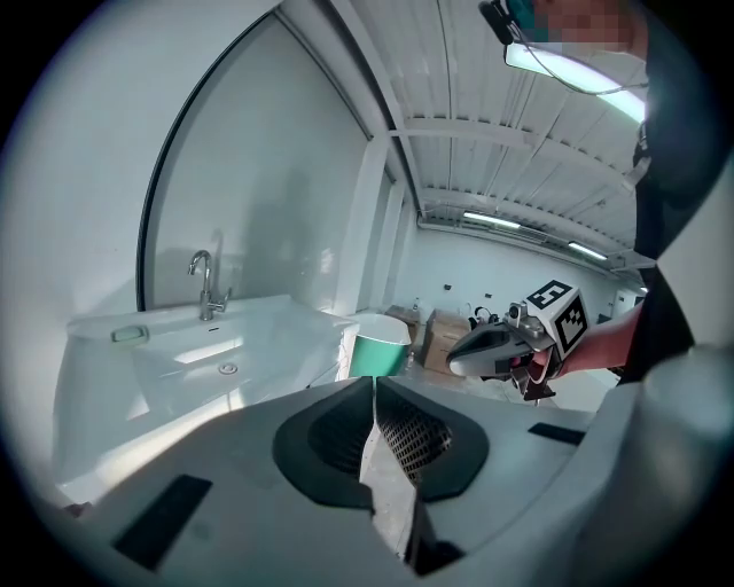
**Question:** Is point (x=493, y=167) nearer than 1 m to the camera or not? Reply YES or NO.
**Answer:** NO

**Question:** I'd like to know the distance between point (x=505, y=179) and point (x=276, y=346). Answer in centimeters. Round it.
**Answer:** 352 cm

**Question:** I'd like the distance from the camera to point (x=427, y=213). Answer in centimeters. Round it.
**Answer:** 418 cm

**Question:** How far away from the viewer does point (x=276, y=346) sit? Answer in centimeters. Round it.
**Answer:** 64 cm

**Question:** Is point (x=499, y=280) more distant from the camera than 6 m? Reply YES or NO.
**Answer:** NO

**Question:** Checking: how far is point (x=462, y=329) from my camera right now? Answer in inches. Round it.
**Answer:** 82 in

